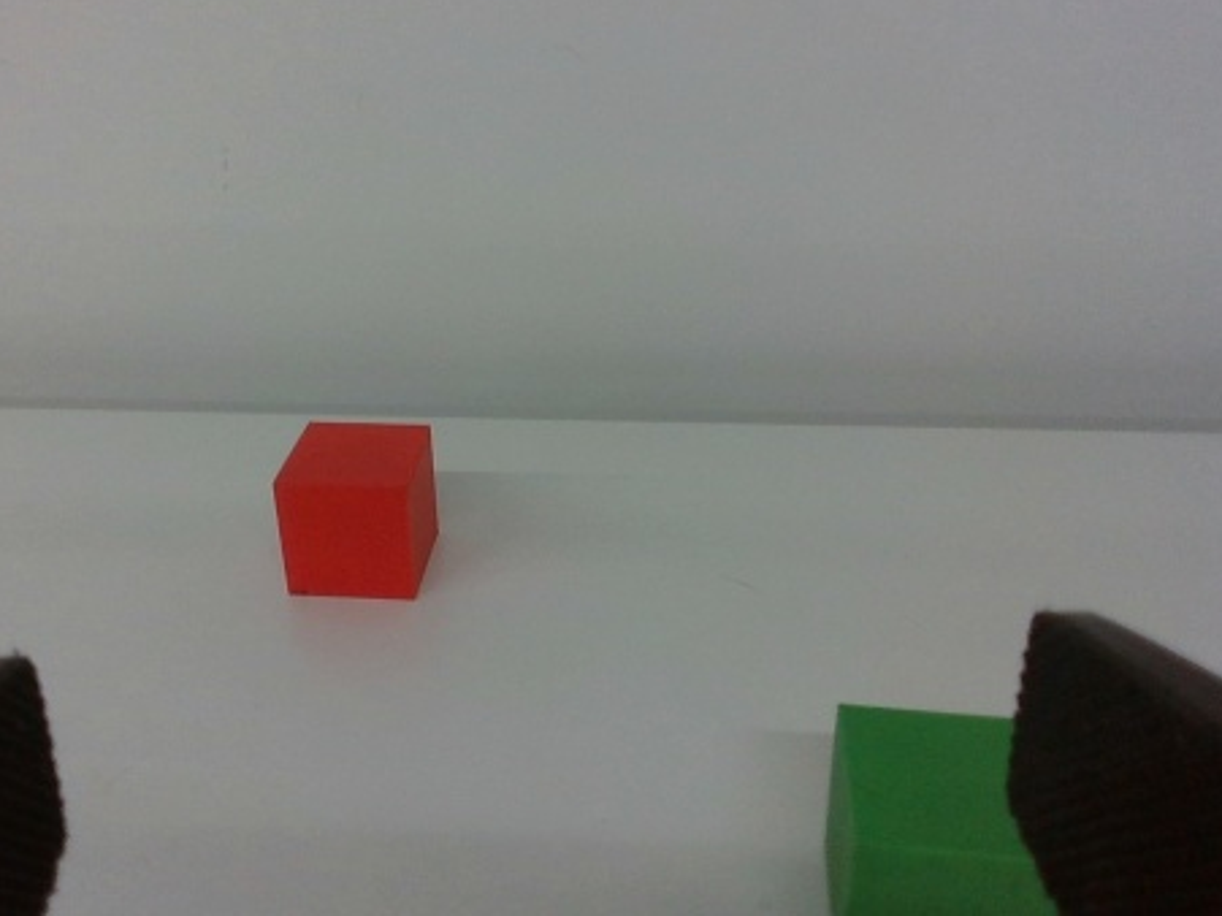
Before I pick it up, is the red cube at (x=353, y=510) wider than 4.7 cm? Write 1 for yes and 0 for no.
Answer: 1
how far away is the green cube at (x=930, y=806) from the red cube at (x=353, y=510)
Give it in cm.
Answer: 22.5 cm.
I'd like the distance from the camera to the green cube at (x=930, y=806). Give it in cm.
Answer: 28.2 cm.
